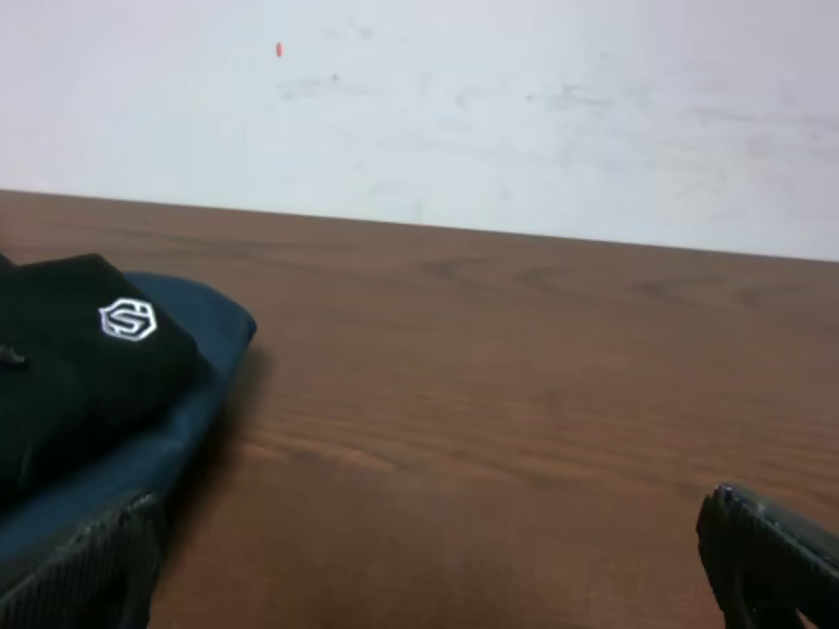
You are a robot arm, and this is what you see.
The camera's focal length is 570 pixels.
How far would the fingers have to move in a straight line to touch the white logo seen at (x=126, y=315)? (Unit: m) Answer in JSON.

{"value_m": 0.197}

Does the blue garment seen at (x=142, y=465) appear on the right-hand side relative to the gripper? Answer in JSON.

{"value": false}

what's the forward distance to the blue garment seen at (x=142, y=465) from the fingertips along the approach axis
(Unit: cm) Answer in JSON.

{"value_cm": 11.1}

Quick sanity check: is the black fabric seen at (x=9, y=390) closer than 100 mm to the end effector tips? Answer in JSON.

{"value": false}

